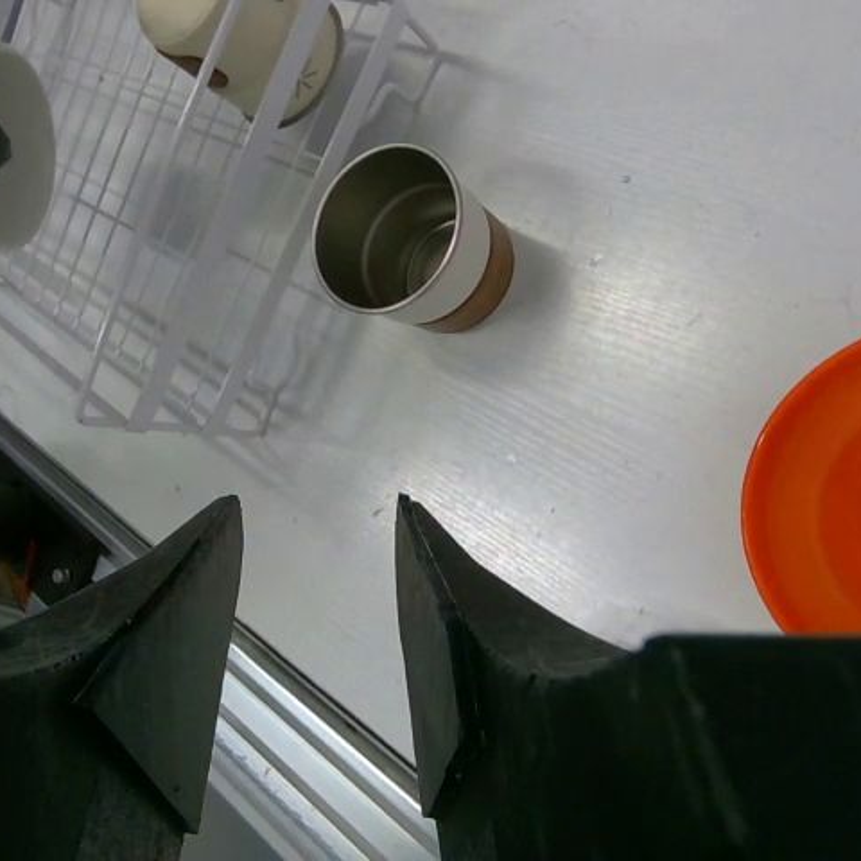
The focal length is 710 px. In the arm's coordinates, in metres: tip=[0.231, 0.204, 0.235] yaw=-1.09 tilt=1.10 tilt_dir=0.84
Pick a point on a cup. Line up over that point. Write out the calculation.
Cup: at (411, 252)
Where the gripper would land: (604, 509)
Offset right in the image ≈ -0.097 m
Offset up in the image ≈ 0.142 m
Image right, in the arm's axes = (cos(yaw), sin(yaw)) = (cos(-1.09), sin(-1.09)) = (0.462, -0.887)
Image up, in the arm's axes = (-sin(yaw), cos(yaw)) = (0.887, 0.462)
Move = offset right × image right + offset up × image up = -0.097 × (0.462, -0.887) + 0.142 × (0.887, 0.462) = (0.081, 0.152) m
Target = tip + move = (0.231, 0.204) + (0.081, 0.152) = (0.312, 0.356) m
Length of the move = √(0.081² + 0.152²) = 0.172 m
Already lined up (within 0.02 m)? 0.172 ≥ 0.02, so no
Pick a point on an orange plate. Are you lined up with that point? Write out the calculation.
Orange plate: at (822, 479)
Where the gripper would land: (604, 509)
Offset right in the image ≈ 0.087 m
Offset up in the image ≈ 0.012 m
Image right, in the arm's axes = (cos(yaw), sin(yaw)) = (cos(-1.09), sin(-1.09)) = (0.462, -0.887)
Image up, in the arm's axes = (-sin(yaw), cos(yaw)) = (0.887, 0.462)
Move = offset right × image right + offset up × image up = 0.087 × (0.462, -0.887) + 0.012 × (0.887, 0.462) = (0.051, -0.072) m
Target = tip + move = (0.231, 0.204) + (0.051, -0.072) = (0.282, 0.132) m
Length of the move = √(0.051² + (-0.072)²) = 0.088 m
Lined up (within 0.02 m)? 0.088 ≥ 0.02, so no
